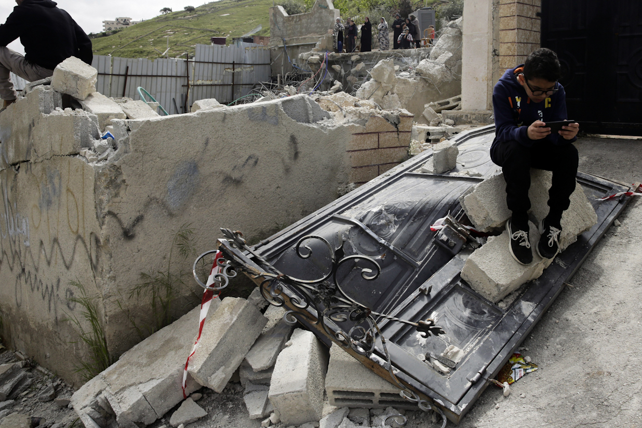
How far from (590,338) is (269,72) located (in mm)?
14786

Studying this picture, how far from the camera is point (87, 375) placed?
330 cm

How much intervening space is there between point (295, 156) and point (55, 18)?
2.51 m

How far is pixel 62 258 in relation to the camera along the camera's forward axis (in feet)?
11.1

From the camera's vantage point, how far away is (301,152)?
3654mm

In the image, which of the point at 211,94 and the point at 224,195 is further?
the point at 211,94

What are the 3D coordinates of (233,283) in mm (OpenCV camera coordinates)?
(-635, 509, 3342)

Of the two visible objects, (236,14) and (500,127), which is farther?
(236,14)

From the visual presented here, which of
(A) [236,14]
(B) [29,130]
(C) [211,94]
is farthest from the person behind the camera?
(A) [236,14]

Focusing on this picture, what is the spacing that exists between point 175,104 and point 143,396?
9.86 m

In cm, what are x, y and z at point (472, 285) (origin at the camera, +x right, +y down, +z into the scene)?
(83, 39, 250)

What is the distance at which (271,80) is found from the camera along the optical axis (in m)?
15.6

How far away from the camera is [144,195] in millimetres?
2999

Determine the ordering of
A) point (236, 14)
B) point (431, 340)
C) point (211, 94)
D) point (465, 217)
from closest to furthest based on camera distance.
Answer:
point (431, 340) < point (465, 217) < point (211, 94) < point (236, 14)

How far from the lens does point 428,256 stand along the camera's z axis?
111 inches

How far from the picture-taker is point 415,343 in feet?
7.48

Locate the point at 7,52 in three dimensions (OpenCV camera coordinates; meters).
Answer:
(-2.84, -1.46, 4.10)

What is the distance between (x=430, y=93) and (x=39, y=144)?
860 cm

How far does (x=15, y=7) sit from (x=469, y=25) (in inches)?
196

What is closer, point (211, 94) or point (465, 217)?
point (465, 217)

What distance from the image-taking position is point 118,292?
296 cm

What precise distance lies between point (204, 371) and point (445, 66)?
939 cm

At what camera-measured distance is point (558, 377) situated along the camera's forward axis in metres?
2.09
